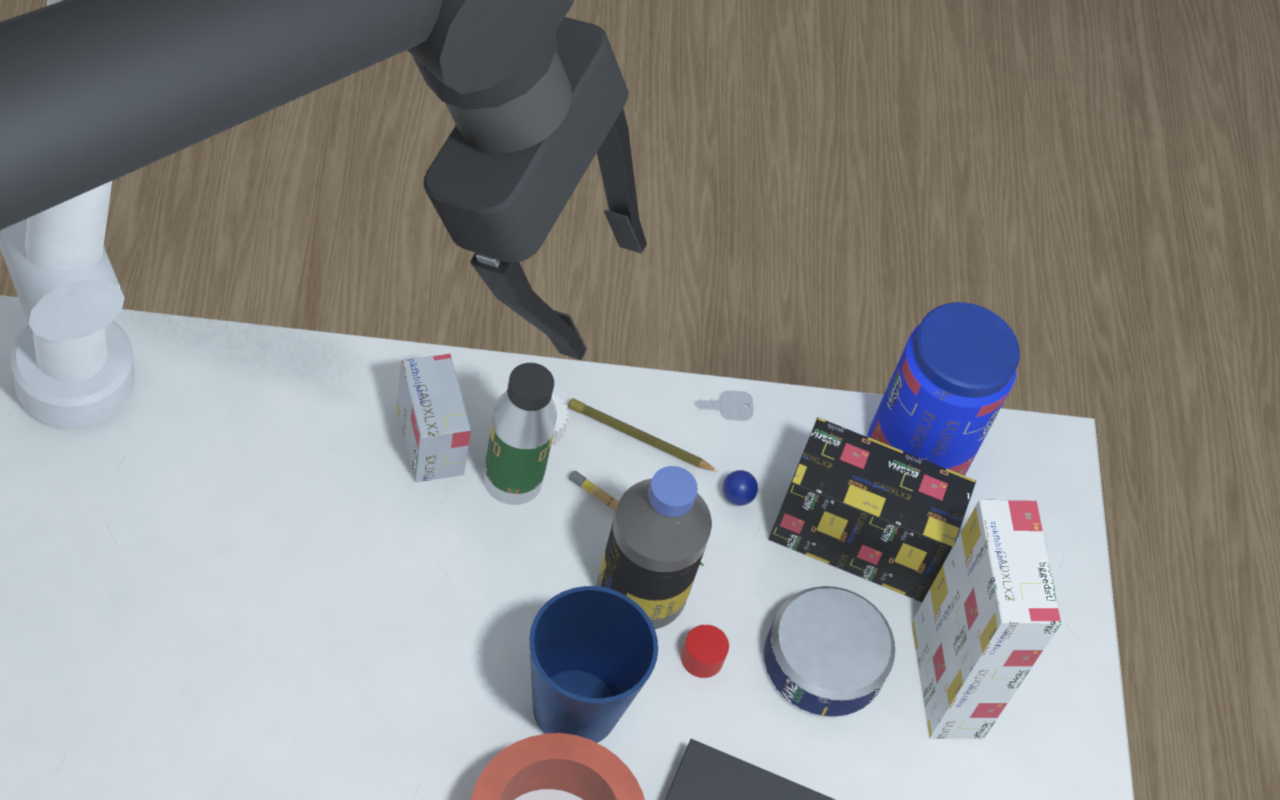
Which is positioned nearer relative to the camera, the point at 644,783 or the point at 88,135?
the point at 88,135

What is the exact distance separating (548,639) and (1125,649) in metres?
1.121

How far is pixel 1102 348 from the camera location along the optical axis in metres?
2.548

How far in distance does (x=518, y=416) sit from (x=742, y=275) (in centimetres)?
114.9

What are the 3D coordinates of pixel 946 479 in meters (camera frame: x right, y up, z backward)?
(0.210, -0.054, -1.459)

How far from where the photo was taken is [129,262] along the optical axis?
2.406m

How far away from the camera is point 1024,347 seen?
8.304ft

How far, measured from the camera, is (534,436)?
1.418m

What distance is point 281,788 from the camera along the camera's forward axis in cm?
134.9

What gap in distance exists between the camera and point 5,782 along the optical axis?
1325 millimetres

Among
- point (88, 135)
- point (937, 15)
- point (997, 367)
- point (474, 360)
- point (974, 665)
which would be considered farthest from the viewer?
point (937, 15)

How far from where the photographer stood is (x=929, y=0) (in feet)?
9.282

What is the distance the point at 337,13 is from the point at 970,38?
207.5 cm

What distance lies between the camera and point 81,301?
4.472ft

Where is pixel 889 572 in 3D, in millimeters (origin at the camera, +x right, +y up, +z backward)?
(173, -120, -1480)

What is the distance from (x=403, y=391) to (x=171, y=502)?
17.4cm

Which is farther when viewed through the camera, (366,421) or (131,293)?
(131,293)
